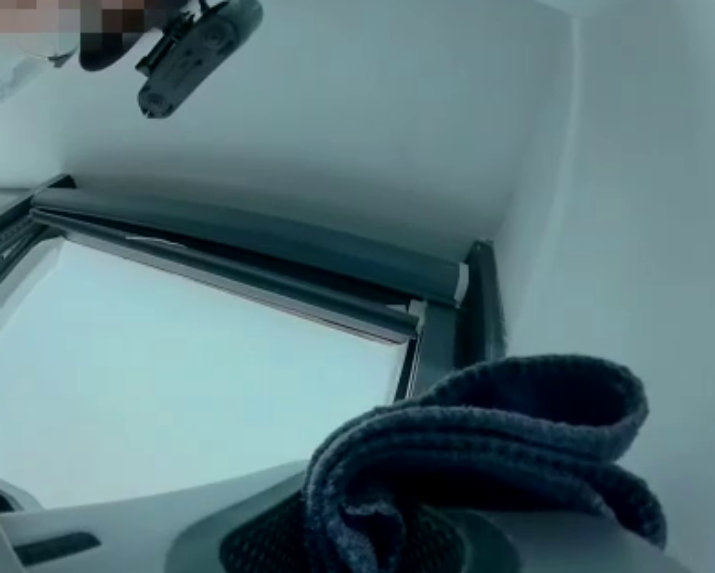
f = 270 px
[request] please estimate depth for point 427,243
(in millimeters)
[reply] The distance between the lens and point 427,243 is 361mm.
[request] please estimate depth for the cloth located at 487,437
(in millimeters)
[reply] The distance between the lens and the cloth located at 487,437 is 63mm.
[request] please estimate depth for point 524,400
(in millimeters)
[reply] The distance between the lens and point 524,400 is 71mm.
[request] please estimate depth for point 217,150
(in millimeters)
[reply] The distance between the lens and point 217,150 is 364mm.
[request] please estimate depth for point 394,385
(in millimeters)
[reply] The distance between the lens and point 394,385 is 307mm.
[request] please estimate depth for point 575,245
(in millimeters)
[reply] The distance between the lens and point 575,245 is 148mm.
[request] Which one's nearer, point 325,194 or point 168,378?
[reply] For point 325,194 versus point 168,378, closer to the camera is point 168,378.
